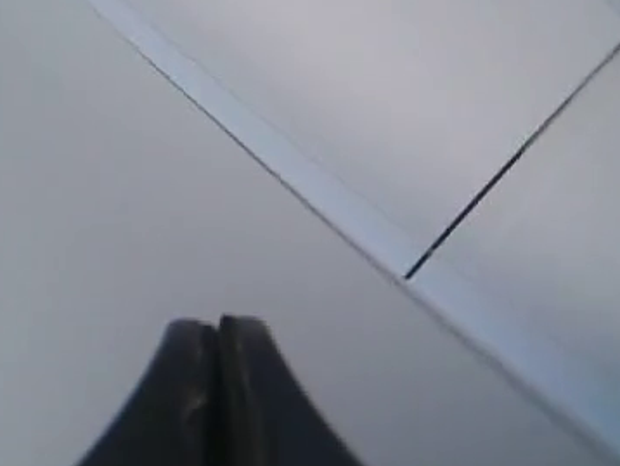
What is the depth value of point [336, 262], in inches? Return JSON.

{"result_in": 41.5}

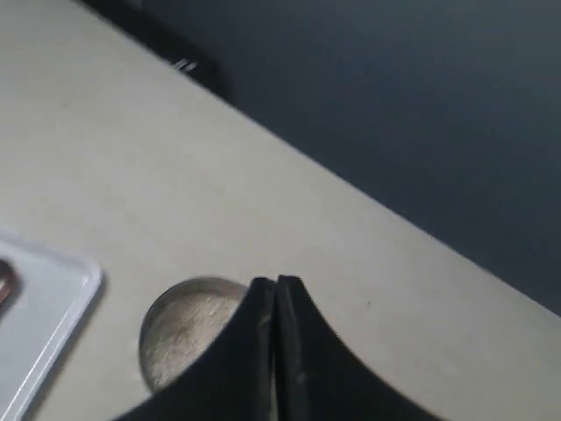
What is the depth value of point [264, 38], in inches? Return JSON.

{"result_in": 38.9}

